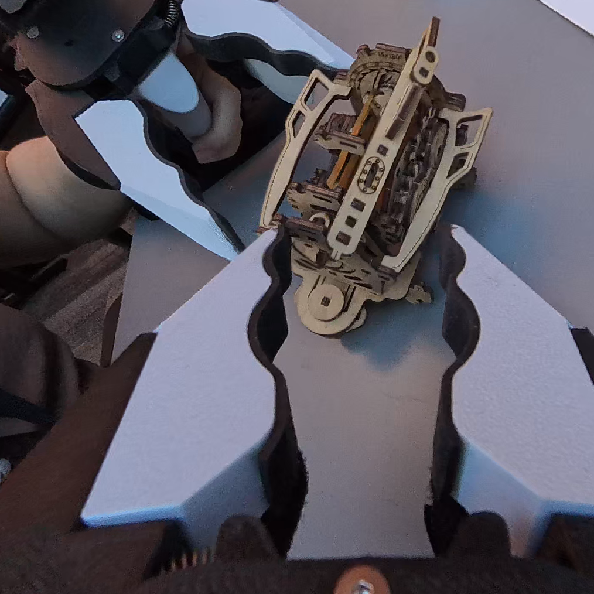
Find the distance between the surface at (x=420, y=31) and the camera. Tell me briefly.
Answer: The range from the camera to the surface at (x=420, y=31) is 27.6 cm.
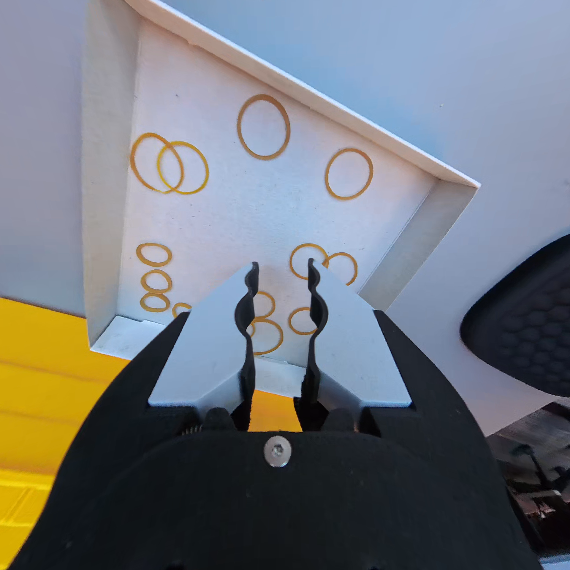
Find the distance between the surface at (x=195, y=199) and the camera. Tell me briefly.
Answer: The range from the camera to the surface at (x=195, y=199) is 14.4 cm.
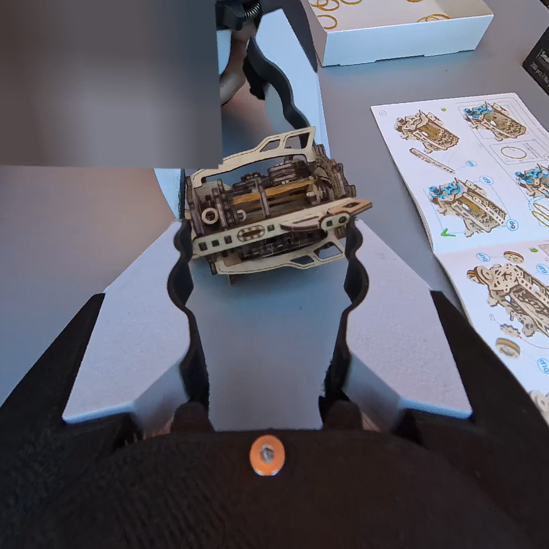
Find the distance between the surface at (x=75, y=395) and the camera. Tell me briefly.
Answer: The range from the camera to the surface at (x=75, y=395) is 6.6 cm.
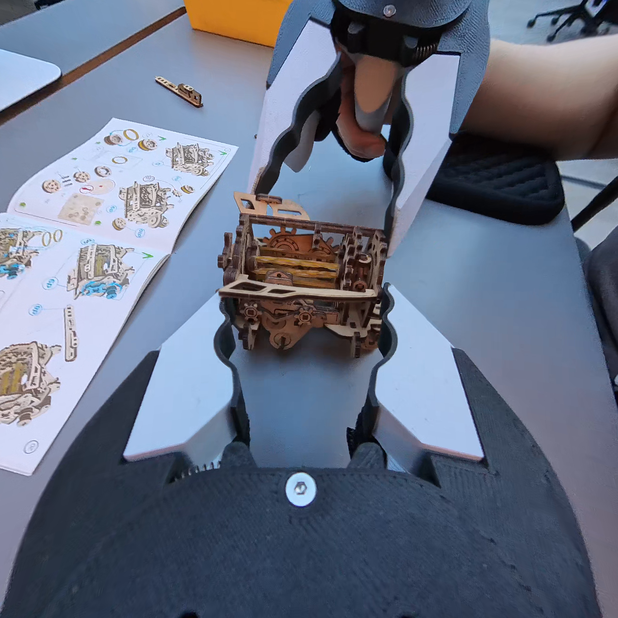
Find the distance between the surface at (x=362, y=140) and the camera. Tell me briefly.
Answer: The range from the camera to the surface at (x=362, y=140) is 19.4 cm.
